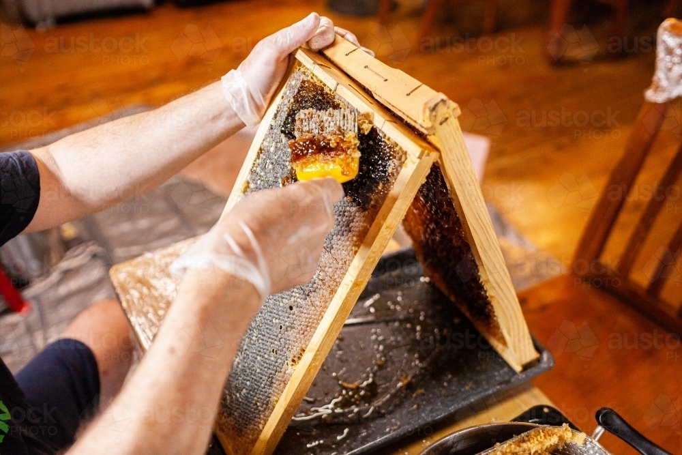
Tell me how far into the scene the dark honeycomb at 448,252 sits, measured from the camera. (in centimetres)
Answer: 73.4 cm.
Would the clear plastic glove at 270,237 go between two walls 20 cm apart? True or false?
Answer: True.
Distance, the dark honeycomb at 448,252 to the clear plastic glove at 270,237, in centimetres?
Answer: 23.5 cm.
